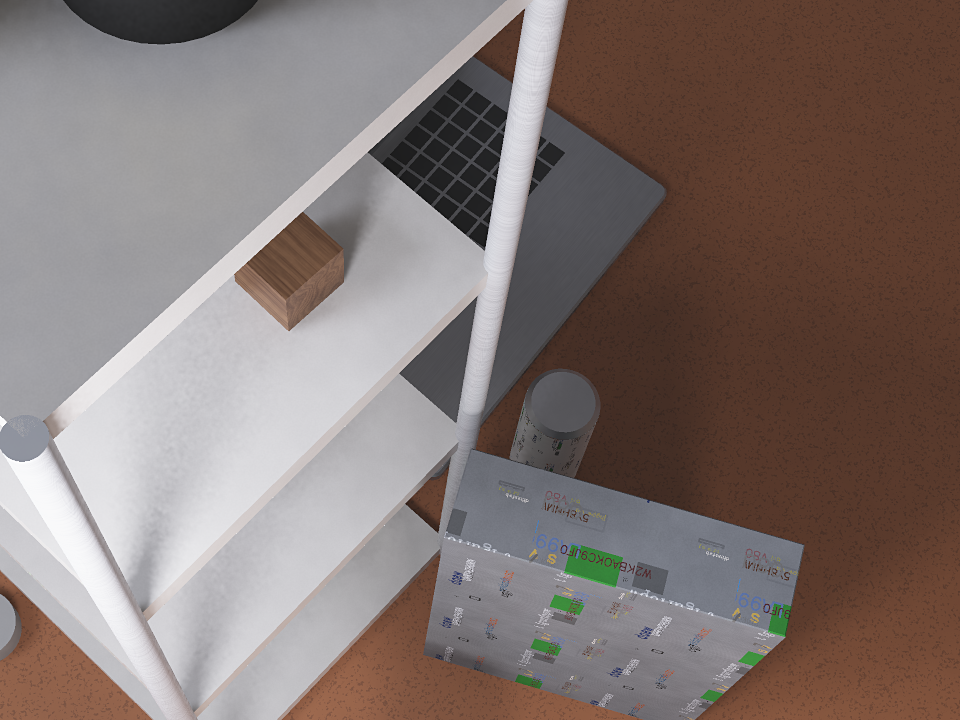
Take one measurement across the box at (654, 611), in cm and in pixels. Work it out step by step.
Real size ≈ 19.6 cm
Opposite edges: (442, 550), (774, 646)
Size in pixels = √((774 - 442)² + (646 - 550)²) = 346 px
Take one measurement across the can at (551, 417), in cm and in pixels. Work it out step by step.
Real size ≈ 5.1 cm
Opposite edges: (522, 409), (592, 429)
Size in pixels = √((592 - 522)² + (429 - 409)²) = 73 px
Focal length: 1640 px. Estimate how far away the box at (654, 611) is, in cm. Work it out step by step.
Distance from the camera = focal length × real size / size in pixels = 1640 × 19.6 / 346 = 92.9 cm
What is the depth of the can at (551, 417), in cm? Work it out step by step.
Distance from the camera = focal length × real size / size in pixels = 1640 × 5.1 / 73 = 114.6 cm
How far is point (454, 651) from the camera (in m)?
1.165
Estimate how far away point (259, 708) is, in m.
1.165
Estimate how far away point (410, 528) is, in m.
1.222
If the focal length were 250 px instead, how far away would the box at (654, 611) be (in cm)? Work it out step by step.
Distance from the camera = focal length × real size / size in pixels = 250 × 19.6 / 346 = 14.2 cm
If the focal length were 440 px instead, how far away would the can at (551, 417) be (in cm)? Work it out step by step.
Distance from the camera = focal length × real size / size in pixels = 440 × 5.1 / 73 = 30.7 cm
